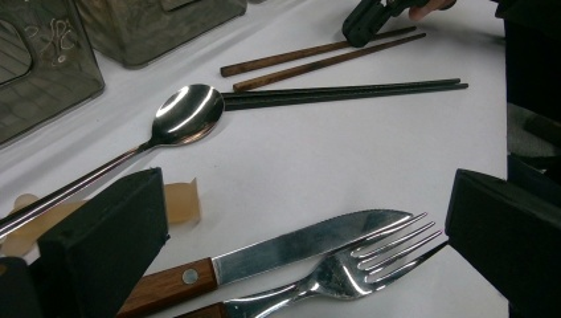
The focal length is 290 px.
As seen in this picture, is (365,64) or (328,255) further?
(365,64)

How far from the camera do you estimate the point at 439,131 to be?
0.22 metres

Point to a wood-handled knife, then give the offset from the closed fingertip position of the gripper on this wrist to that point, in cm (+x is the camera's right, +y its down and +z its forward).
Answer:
[298, 247], offset (-0.1, 3.4, 2.2)

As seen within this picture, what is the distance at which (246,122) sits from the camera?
0.632ft

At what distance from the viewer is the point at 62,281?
52mm

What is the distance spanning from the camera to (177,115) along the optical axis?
0.17 meters

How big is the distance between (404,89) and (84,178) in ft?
0.78

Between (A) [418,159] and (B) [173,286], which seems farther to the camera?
(A) [418,159]

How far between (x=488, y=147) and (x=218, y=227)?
8.03 inches

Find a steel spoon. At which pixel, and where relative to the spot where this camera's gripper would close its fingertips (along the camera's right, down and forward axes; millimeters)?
(188, 111), offset (-66, -37, 63)

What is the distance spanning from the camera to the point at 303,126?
0.20 m

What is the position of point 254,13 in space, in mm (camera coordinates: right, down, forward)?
(-27, -152, 300)

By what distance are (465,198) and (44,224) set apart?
15.7cm

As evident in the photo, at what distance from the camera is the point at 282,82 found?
22.9 centimetres

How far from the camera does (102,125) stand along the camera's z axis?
173mm

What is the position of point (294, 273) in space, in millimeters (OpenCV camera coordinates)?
(6, 52, 131)

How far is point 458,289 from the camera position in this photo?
0.14 metres

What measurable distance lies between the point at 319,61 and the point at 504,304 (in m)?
0.21

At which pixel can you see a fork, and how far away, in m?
[357, 269], 0.133 m

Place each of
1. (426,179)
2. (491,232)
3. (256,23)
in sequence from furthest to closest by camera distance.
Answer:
(256,23)
(426,179)
(491,232)
